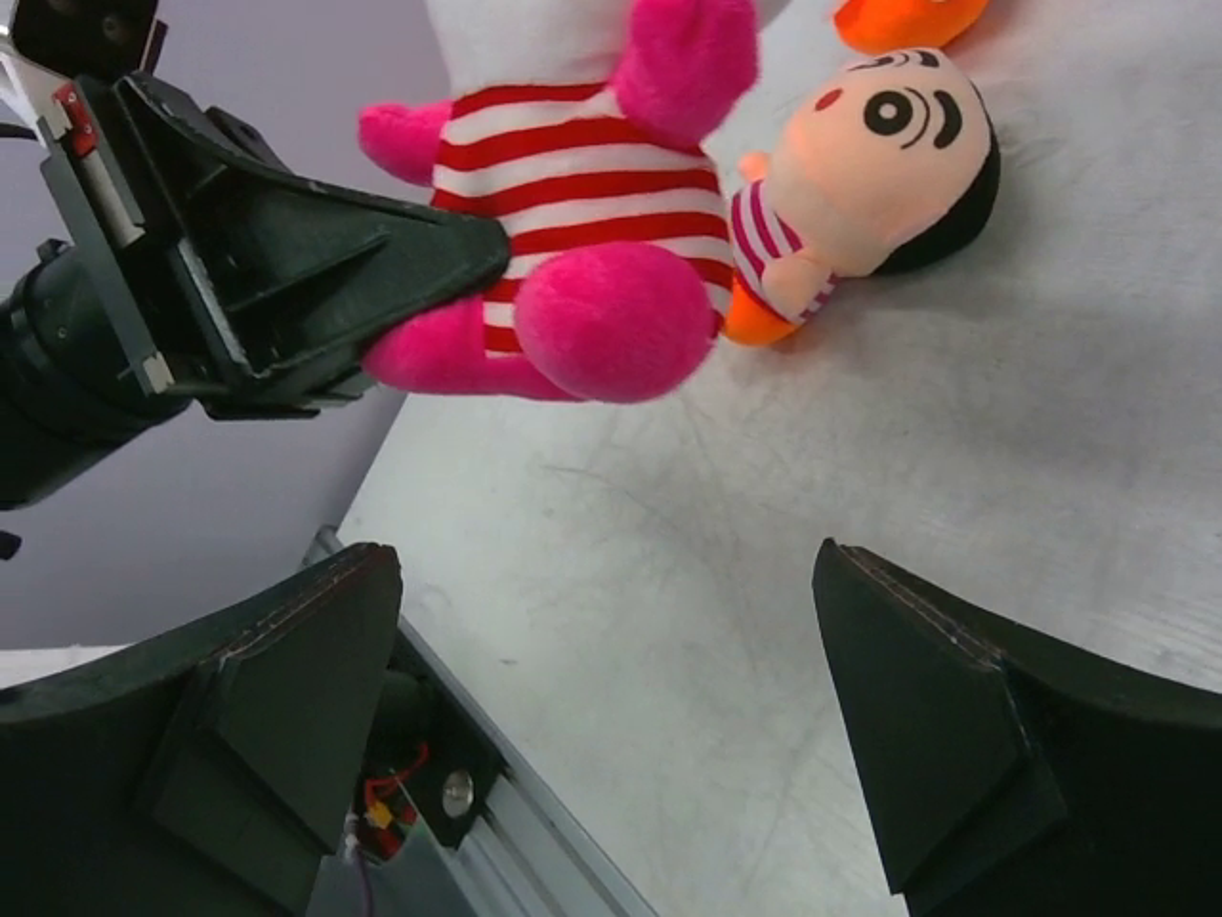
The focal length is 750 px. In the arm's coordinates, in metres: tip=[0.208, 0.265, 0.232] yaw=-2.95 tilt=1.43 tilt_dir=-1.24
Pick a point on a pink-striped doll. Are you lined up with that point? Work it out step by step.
Pink-striped doll: pixel (583, 109)
Going straight down, the gripper lands at: (1002, 709)
Gap right in the picture ≈ 0.014 m, after correcting for the viewing angle (in raw pixels, the point is left of the landing spot)
Gap up in the picture ≈ 0.103 m
Picture right, in the arm's axes = (cos(yaw), sin(yaw)) = (cos(-2.95), sin(-2.95)) = (-0.982, -0.190)
Picture up, in the arm's axes = (-sin(yaw), cos(yaw)) = (0.190, -0.982)
Move = gap right × picture right + gap up × picture up = 0.014 × (-0.982, -0.190) + 0.103 × (0.190, -0.982) = (0.006, -0.104) m
New position = tip + move = (0.208, 0.265) + (0.006, -0.104) = (0.214, 0.161) m
Length of the move = √(0.006² + (-0.104)²) = 0.104 m
Lined up (within 0.02 m)? 0.104 ≥ 0.02, so no
